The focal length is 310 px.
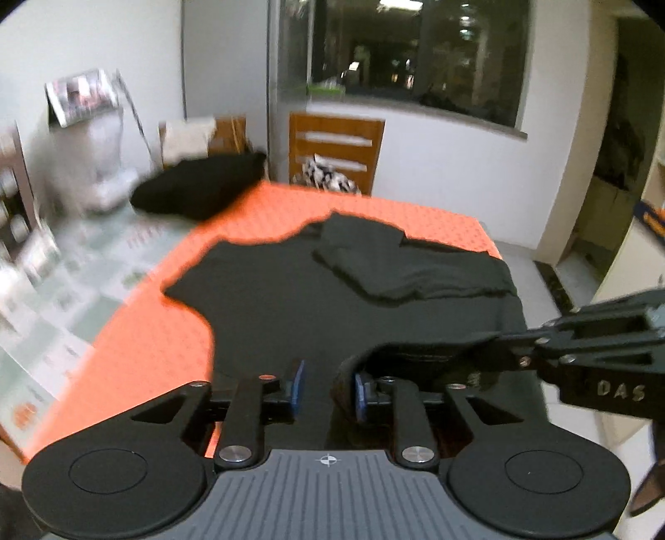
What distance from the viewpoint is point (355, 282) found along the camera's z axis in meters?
0.471

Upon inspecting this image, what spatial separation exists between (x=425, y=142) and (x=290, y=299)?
68.51 inches

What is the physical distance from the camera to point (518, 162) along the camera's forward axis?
65.37 inches

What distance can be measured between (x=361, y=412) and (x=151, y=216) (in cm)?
77.2

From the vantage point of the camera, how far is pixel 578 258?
2174 mm

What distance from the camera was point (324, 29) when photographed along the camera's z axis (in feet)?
4.821

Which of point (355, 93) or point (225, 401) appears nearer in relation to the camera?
point (225, 401)

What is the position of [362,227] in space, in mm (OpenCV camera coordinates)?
(67, -122, 598)

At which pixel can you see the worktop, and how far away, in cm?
(141, 357), 35.3 cm

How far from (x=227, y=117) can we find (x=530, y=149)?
1.824 meters

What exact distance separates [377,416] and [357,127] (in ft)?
4.220

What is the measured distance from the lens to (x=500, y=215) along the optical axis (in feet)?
6.286

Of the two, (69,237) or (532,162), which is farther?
(532,162)

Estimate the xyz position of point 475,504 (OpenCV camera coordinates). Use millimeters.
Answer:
(26, 38, 40)

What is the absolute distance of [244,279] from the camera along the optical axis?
47.9 centimetres

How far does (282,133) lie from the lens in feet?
4.549

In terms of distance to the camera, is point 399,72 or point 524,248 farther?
point 524,248

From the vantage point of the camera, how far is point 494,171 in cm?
174.8
